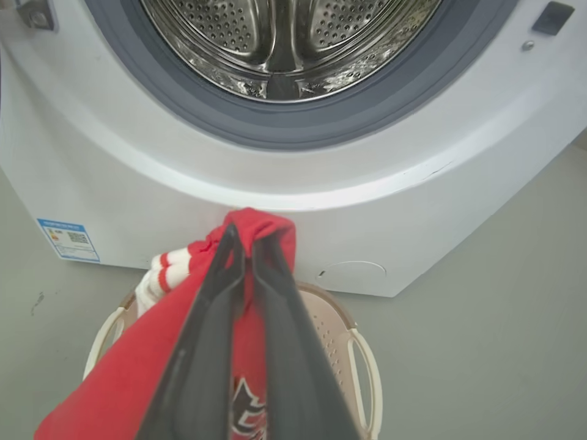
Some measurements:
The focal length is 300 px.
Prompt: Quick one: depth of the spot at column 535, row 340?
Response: 64.8 cm

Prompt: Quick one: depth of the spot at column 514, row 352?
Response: 62.0 cm

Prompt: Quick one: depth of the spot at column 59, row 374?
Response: 40.6 cm

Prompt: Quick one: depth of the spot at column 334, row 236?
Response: 43.6 cm

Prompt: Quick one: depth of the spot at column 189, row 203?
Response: 37.4 cm

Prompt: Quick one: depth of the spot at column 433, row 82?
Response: 28.7 cm

